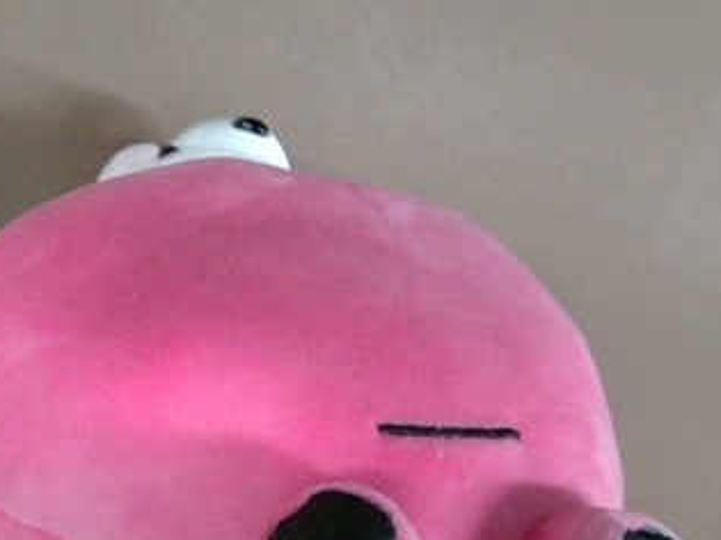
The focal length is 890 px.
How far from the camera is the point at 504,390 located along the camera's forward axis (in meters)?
0.198

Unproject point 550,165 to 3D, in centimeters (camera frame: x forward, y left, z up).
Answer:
(62.9, -13.4, 7.3)

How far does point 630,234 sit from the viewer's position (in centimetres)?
67.6

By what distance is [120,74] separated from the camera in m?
0.499

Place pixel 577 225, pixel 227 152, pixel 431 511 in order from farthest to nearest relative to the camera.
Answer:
pixel 577 225, pixel 227 152, pixel 431 511

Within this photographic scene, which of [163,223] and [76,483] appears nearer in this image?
[76,483]

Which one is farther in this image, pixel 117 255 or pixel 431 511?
pixel 117 255

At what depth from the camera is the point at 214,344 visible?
19.4 centimetres

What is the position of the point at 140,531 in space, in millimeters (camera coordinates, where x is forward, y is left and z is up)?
(184, 46, -55)

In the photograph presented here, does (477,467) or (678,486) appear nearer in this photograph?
(477,467)

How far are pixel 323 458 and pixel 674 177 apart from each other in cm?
56.6

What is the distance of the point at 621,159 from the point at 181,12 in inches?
13.05

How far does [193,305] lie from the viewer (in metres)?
0.200

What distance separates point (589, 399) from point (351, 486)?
0.234ft

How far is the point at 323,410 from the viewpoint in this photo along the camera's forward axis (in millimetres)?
185

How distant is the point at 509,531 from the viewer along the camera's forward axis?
0.182 meters

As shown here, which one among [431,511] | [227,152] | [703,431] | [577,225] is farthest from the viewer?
[703,431]

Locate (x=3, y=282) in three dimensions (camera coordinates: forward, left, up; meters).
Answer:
(0.208, 0.082, -0.003)

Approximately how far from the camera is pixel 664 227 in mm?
688

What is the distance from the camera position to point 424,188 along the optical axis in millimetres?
593

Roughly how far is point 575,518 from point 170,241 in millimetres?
111

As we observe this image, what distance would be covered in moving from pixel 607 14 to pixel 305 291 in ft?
1.591

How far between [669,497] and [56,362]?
69.9cm
